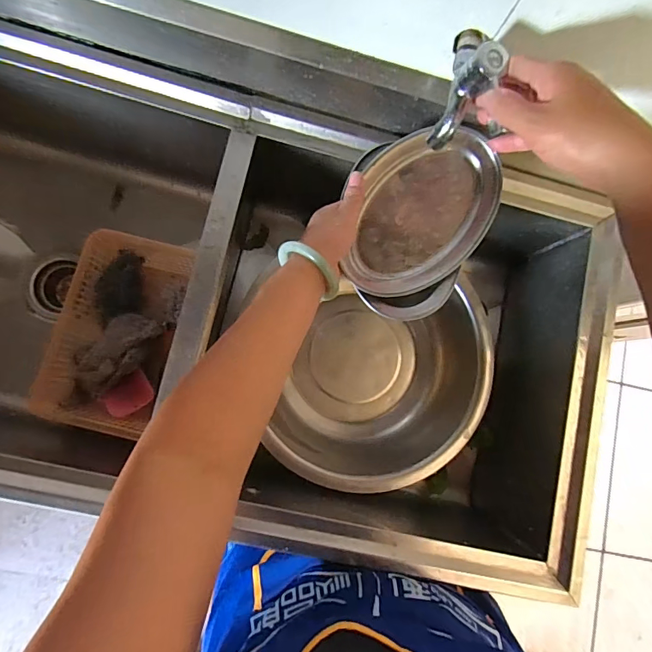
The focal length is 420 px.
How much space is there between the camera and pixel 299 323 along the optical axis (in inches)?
15.87

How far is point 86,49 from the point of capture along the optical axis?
0.49 metres

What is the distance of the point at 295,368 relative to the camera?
699mm

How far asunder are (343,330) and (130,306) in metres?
0.34

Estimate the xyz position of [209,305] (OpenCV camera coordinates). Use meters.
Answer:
(-0.136, -0.024, 0.491)

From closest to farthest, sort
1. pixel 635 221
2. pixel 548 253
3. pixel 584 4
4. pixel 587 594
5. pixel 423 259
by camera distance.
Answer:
pixel 635 221 < pixel 584 4 < pixel 423 259 < pixel 548 253 < pixel 587 594

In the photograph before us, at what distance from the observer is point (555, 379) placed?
0.57m

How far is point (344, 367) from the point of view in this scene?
27.71 inches

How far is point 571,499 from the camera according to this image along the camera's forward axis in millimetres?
505

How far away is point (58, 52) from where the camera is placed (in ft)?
1.61

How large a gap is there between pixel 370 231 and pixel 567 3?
257 mm

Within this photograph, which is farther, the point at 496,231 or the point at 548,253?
the point at 496,231

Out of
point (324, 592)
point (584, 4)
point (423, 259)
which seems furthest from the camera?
point (423, 259)

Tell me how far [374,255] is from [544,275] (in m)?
0.30

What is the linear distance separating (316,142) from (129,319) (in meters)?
0.37

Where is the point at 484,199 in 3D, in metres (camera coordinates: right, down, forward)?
(0.183, -0.146, 0.485)

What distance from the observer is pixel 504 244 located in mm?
725

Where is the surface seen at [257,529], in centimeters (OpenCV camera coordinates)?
(-7.3, 21.7, 45.2)

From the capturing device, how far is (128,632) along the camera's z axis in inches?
7.79

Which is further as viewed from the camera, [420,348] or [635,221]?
[420,348]

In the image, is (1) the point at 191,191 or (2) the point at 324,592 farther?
(1) the point at 191,191

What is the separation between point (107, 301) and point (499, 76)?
569mm

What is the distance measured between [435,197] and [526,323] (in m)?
0.30
